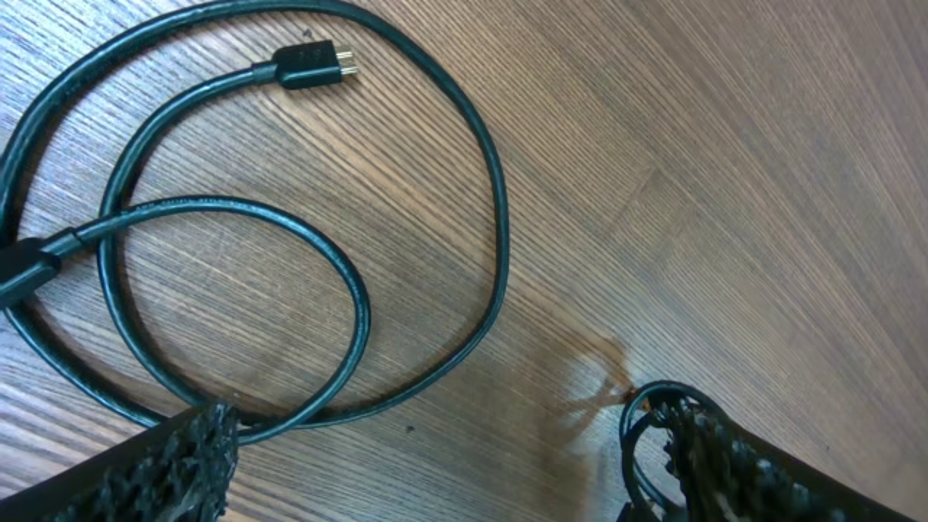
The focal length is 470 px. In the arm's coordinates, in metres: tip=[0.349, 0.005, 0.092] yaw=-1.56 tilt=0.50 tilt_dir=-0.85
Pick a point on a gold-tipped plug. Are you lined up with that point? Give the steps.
Gold-tipped plug: pixel (342, 51)
Going straight down, the gripper lands at: (367, 314)
Gap right in the image ≈ -0.006 m
Gap up in the image ≈ 0.099 m
Image right, in the arm's axes = (cos(yaw), sin(yaw)) = (cos(-1.56), sin(-1.56)) = (0.011, -1.000)
Image up, in the arm's axes = (-sin(yaw), cos(yaw)) = (1.000, 0.011)
Move = gap right * image right + gap up * image up = -0.006 * (0.011, -1.000) + 0.099 * (1.000, 0.011) = (0.099, 0.007) m
New position = tip + move = (0.349, 0.005) + (0.099, 0.007) = (0.448, 0.012) m
Distance to move = sqrt(0.099^2 + 0.007^2) = 0.099 m
Lined up (within 0.02 m)? 0.099 >= 0.02, so no
